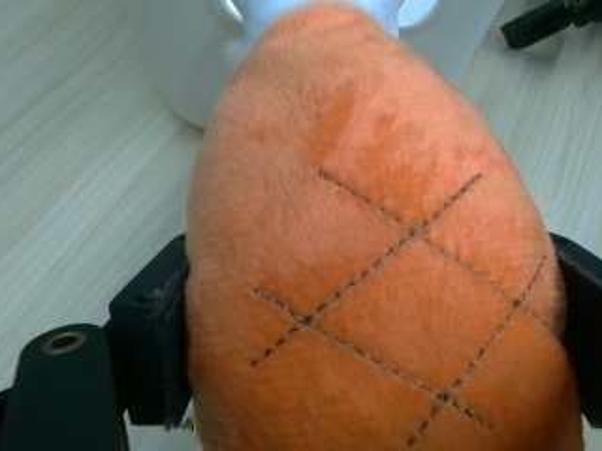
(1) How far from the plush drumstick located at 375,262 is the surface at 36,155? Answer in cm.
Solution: about 23.9cm
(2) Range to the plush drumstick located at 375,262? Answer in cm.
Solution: about 6.4cm
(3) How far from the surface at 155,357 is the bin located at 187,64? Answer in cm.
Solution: about 15.9cm
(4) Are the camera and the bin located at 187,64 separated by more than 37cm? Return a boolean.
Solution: false
